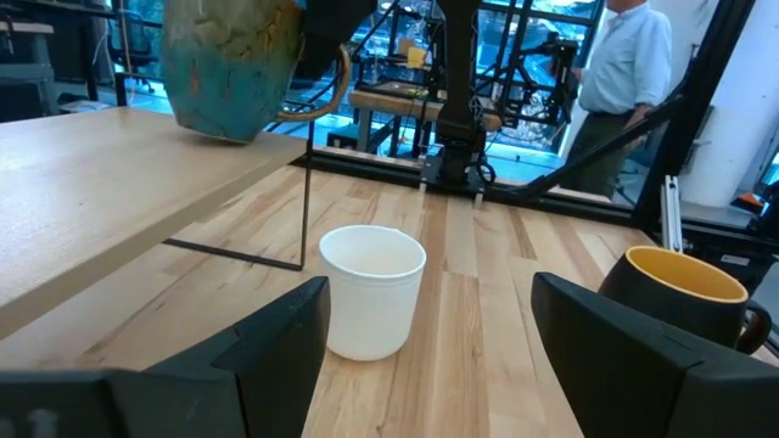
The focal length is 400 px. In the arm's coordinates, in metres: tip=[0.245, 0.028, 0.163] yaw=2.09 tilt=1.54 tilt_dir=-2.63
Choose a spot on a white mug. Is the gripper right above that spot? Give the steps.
White mug: pixel (371, 292)
Going straight down, the gripper lands: below the image
Error right in the image ≈ -0.011 m
Error up in the image ≈ 0.155 m
Image right, in the arm's axes = (cos(yaw), sin(yaw)) = (cos(2.09), sin(2.09)) = (-0.496, 0.868)
Image up, in the arm's axes = (-sin(yaw), cos(yaw)) = (-0.868, -0.496)
Move = error right * image right + error up * image up = -0.011 * (-0.496, 0.868) + 0.155 * (-0.868, -0.496) = (-0.129, -0.086) m
Target = tip + move = (0.245, 0.028) + (-0.129, -0.086) = (0.116, -0.058) m
Length of the move = sqrt((-0.129)^2 + (-0.086)^2) = 0.155 m
Lined up (within 0.02 m)? 0.155 >= 0.02, so no
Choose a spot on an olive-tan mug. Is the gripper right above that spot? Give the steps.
Olive-tan mug: pixel (233, 66)
Going straight down, the gripper lands: below the image
Error right in the image ≈ -0.130 m
Error up in the image ≈ 0.201 m
Image right, in the arm's axes = (cos(yaw), sin(yaw)) = (cos(2.09), sin(2.09)) = (-0.496, 0.868)
Image up, in the arm's axes = (-sin(yaw), cos(yaw)) = (-0.868, -0.496)
Move = error right * image right + error up * image up = -0.130 * (-0.496, 0.868) + 0.201 * (-0.868, -0.496) = (-0.110, -0.213) m
Target = tip + move = (0.245, 0.028) + (-0.110, -0.213) = (0.135, -0.185) m
Length of the move = sqrt((-0.110)^2 + (-0.213)^2) = 0.240 m
Lined up (within 0.02 m)? 0.240 >= 0.02, so no
